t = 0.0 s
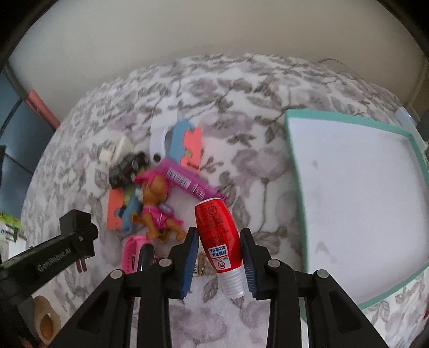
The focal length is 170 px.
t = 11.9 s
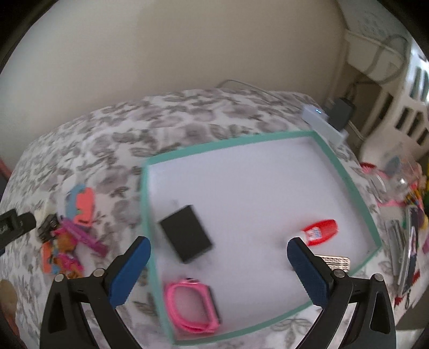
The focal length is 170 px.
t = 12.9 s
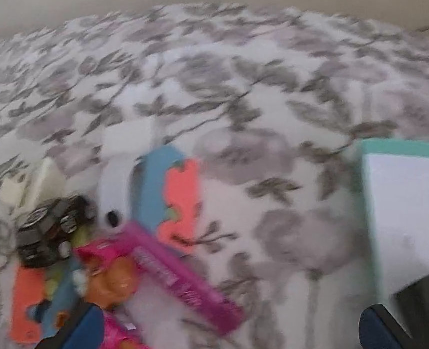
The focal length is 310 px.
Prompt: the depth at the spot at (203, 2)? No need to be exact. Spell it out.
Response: Forty-five centimetres.

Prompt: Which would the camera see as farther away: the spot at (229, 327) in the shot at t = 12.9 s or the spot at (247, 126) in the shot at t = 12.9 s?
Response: The spot at (247, 126) in the shot at t = 12.9 s.

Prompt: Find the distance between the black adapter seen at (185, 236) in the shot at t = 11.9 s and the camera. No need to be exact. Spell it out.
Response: Sixteen centimetres.

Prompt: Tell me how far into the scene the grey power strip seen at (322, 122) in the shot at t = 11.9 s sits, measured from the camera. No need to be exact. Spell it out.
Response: Twenty-eight centimetres.

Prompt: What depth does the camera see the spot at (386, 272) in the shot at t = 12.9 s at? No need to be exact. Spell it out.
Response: Sixteen centimetres.

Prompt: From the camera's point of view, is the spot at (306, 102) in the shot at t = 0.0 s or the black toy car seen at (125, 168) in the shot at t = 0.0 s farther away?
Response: The spot at (306, 102) in the shot at t = 0.0 s.

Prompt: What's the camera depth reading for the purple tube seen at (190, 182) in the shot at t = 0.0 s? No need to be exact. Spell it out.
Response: Sixteen centimetres.

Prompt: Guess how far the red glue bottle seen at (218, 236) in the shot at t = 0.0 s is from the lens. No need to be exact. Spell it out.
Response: Ten centimetres.

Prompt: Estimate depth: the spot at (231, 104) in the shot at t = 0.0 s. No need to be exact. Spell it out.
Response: Twenty-four centimetres.

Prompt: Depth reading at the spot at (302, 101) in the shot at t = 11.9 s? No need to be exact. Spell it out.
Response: Thirty-seven centimetres.

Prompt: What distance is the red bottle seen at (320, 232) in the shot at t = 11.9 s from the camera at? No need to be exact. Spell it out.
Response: Sixteen centimetres.

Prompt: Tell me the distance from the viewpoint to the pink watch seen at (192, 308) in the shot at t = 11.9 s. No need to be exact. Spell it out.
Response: Fourteen centimetres.

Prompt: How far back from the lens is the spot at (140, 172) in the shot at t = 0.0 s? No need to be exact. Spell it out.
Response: Twenty centimetres.

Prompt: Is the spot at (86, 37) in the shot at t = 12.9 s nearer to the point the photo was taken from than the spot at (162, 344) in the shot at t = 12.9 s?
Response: Nope.

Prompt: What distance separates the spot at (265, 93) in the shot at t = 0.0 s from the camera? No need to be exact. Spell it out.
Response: Twenty-four centimetres.

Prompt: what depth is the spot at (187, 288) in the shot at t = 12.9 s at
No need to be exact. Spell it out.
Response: Fifteen centimetres.

